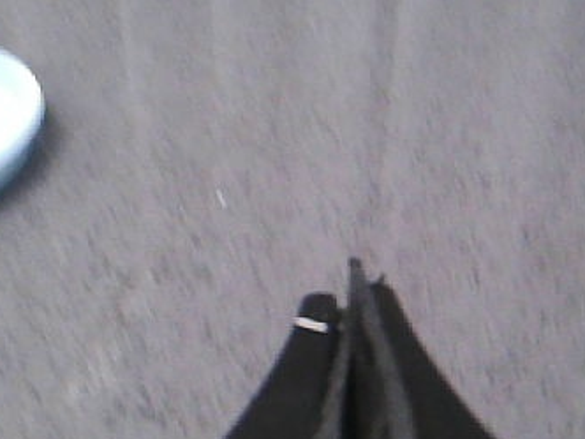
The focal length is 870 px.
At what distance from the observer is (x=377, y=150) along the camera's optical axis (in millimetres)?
410

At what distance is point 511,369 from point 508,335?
16mm

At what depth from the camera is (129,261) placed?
1.115 ft

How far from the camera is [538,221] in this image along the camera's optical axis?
1.198ft

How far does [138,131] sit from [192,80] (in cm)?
6.0

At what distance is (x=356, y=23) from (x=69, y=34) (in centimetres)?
17.4

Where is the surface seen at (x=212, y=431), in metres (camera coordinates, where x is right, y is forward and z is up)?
(-0.024, 0.275, -0.063)

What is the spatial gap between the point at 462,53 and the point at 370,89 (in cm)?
7.6

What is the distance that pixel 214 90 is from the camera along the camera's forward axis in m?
0.455

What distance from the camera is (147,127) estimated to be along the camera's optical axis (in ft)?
1.387

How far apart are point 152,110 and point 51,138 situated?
52mm

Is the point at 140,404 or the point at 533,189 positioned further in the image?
the point at 533,189

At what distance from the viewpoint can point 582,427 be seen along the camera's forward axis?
0.907 ft

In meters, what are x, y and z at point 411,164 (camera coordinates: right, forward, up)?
(0.055, 0.400, 0.025)

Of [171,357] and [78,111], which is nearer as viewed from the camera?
[171,357]

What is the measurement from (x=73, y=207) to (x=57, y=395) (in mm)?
104

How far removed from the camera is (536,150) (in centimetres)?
41.2

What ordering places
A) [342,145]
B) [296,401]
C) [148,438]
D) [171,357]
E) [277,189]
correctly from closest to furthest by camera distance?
[296,401] < [148,438] < [171,357] < [277,189] < [342,145]

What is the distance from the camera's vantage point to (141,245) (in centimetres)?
34.7

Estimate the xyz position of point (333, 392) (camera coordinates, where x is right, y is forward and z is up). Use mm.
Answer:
(4, 88, -17)

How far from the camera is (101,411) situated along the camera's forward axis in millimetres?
281

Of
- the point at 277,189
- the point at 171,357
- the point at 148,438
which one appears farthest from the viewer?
the point at 277,189
